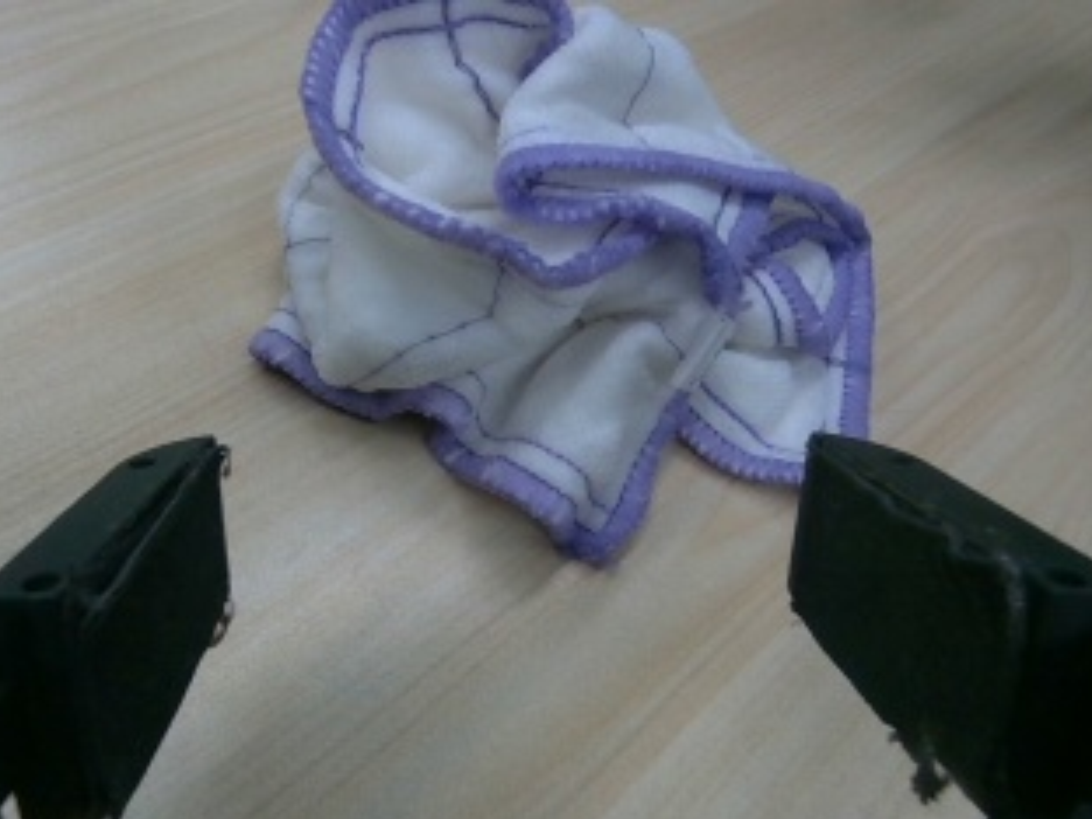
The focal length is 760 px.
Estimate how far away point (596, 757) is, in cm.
12.7
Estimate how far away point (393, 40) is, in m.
0.143
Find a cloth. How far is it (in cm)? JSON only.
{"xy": [582, 285], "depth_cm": 13.0}
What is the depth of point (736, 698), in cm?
13.7
